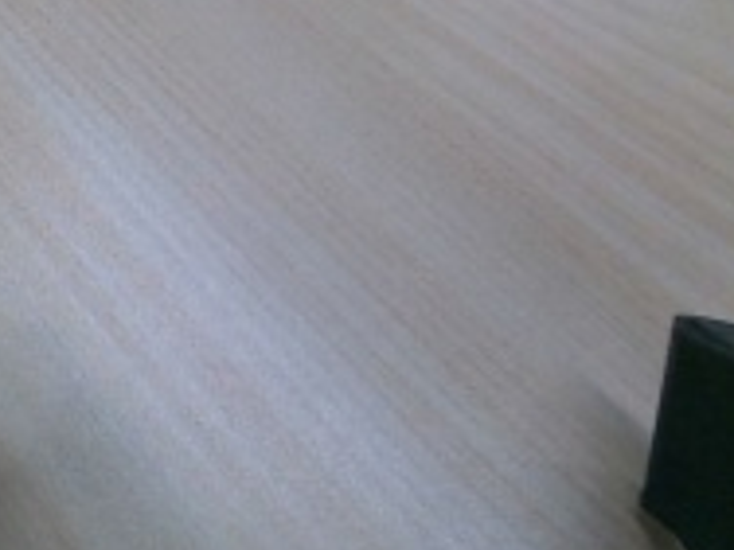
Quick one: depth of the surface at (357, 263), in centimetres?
roughly 12 centimetres

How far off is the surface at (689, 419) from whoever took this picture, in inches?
roughly 3 inches

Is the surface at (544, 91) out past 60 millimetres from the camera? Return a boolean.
true

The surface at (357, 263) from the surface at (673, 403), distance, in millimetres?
roughly 45 millimetres

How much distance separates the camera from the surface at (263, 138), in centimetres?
roughly 13 centimetres

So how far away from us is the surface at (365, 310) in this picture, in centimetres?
roughly 11 centimetres

